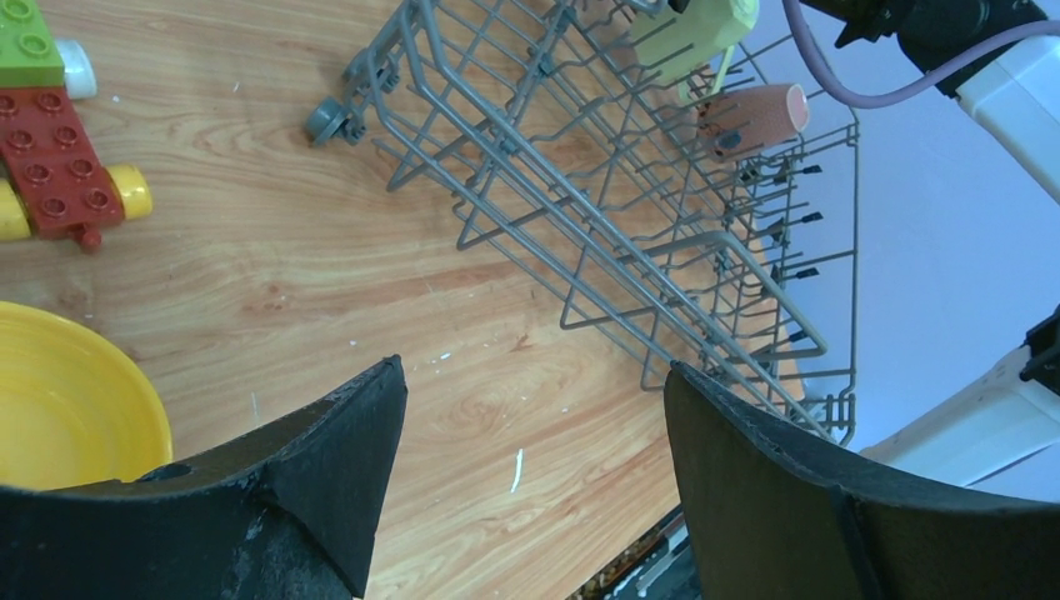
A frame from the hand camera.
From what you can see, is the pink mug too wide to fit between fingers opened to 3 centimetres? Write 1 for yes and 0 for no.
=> 1
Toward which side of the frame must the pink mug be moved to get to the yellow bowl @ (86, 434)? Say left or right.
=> left
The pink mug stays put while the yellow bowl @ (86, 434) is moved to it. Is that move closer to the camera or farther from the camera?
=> farther
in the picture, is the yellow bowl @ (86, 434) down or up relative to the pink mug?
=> down
